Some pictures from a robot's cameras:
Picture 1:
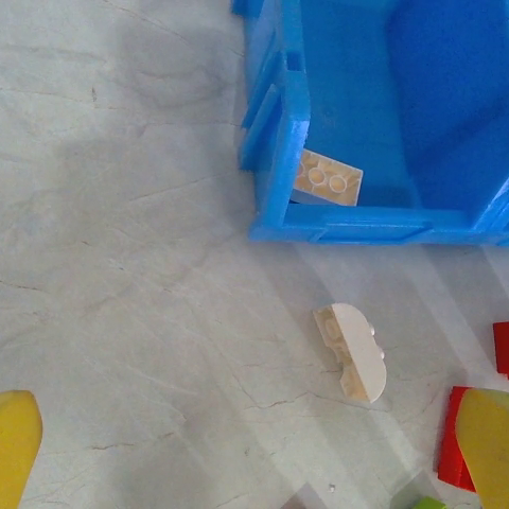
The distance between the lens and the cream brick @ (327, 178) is 28.8 centimeters.
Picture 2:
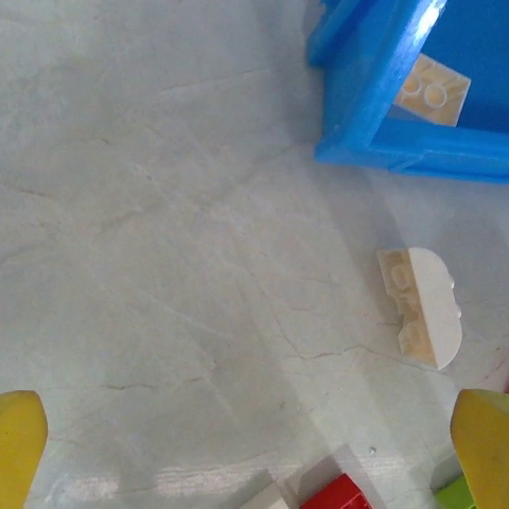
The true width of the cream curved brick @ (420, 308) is 3.2 centimeters.
